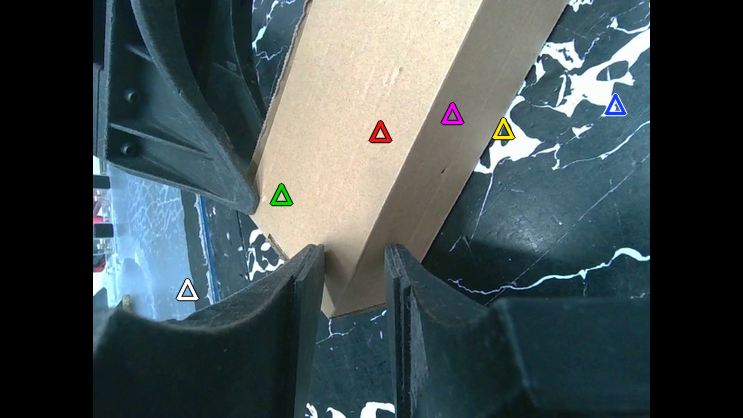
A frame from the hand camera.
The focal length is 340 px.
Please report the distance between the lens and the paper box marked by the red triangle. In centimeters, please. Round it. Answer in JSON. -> {"estimate_cm": 13}
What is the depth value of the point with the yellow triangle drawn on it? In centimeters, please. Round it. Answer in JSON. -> {"estimate_cm": 15}
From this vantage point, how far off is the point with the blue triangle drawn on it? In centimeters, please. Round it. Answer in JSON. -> {"estimate_cm": 12}
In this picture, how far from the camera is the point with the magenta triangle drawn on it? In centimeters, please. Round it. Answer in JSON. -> {"estimate_cm": 13}
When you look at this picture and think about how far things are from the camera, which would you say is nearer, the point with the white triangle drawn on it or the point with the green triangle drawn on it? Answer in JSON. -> {"estimate": "point with the green triangle drawn on it"}
